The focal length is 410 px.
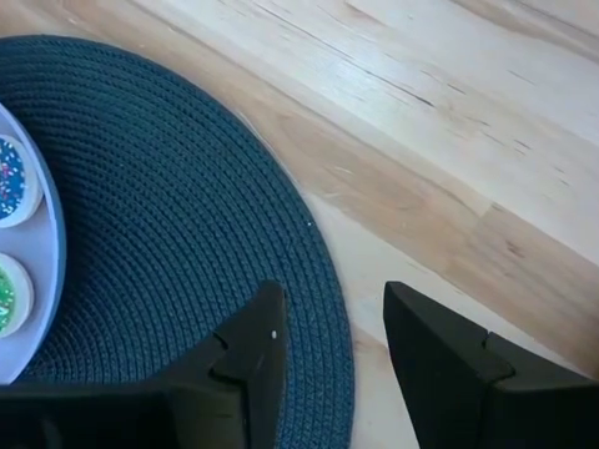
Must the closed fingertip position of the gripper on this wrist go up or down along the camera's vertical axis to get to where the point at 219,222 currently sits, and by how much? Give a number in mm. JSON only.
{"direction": "up", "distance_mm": 20}

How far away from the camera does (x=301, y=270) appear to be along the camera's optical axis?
0.200 meters

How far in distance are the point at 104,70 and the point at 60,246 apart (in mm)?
95

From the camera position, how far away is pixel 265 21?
0.202 m

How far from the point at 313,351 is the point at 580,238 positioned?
0.439ft

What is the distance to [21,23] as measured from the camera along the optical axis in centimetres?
22.7

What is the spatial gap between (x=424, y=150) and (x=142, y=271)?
0.517 feet

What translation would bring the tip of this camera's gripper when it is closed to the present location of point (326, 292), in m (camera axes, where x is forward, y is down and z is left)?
(0.090, 0.014, -0.004)

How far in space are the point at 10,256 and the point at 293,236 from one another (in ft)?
0.527

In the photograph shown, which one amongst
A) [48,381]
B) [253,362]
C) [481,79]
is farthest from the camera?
[48,381]

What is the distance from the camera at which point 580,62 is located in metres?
0.179

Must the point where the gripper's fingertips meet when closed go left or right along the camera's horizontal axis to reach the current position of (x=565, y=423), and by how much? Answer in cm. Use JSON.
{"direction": "right", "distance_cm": 2.0}

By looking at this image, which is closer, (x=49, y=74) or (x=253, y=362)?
(x=253, y=362)

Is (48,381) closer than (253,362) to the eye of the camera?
No

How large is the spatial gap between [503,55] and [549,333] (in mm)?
129

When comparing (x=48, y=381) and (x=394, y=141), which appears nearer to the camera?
(x=394, y=141)

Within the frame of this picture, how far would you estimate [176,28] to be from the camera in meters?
0.210

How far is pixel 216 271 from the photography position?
8.19 inches

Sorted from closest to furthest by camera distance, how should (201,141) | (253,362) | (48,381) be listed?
(253,362) → (201,141) → (48,381)

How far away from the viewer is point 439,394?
0.243ft

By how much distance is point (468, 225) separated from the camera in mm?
190

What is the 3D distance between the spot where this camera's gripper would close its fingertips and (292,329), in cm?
10.0

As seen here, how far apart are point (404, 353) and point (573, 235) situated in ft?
0.455

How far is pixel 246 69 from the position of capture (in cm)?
20.5

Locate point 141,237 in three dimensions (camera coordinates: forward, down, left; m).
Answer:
(0.215, 0.007, 0.084)

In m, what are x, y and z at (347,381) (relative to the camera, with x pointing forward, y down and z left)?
(0.199, 0.077, -0.024)

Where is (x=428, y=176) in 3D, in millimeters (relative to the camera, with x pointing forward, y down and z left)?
(192, -23, -61)
